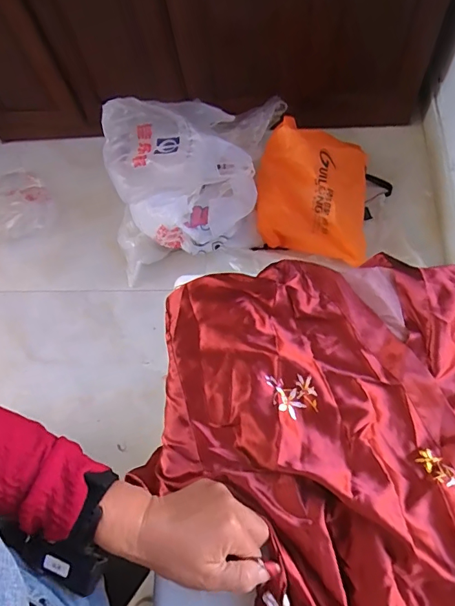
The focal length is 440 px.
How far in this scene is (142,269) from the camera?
1429 mm

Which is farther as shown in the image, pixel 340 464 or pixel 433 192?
pixel 433 192

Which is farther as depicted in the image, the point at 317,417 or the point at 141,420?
the point at 141,420

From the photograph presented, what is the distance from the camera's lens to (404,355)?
19.01 inches

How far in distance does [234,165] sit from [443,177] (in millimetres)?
726

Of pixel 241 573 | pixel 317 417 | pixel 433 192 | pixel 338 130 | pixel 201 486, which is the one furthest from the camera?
pixel 338 130

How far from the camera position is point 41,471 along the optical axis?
0.373 metres

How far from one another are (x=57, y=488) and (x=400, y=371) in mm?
354

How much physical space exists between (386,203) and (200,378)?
1280mm

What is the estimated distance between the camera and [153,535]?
373 millimetres

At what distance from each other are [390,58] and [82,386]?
5.086ft

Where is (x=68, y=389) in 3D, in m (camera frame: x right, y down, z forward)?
(-0.489, 0.268, 1.367)

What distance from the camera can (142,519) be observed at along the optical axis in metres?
0.380

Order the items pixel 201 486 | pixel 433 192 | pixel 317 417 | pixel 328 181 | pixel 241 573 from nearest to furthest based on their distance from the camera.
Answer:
pixel 241 573 < pixel 201 486 < pixel 317 417 < pixel 328 181 < pixel 433 192

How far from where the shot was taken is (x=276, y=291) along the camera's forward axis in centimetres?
50.6

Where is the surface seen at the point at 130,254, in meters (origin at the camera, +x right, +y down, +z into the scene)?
(-0.310, -0.157, 1.424)

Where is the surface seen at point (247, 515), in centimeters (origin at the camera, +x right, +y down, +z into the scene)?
(1.8, 19.2, 40.1)

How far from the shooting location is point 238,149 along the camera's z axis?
134.6cm

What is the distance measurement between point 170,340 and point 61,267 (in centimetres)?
117.2

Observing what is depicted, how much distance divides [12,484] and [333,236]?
46.47 inches

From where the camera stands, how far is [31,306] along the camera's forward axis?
4.667 ft

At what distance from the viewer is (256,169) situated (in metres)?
1.432

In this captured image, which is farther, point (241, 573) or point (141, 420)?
point (141, 420)
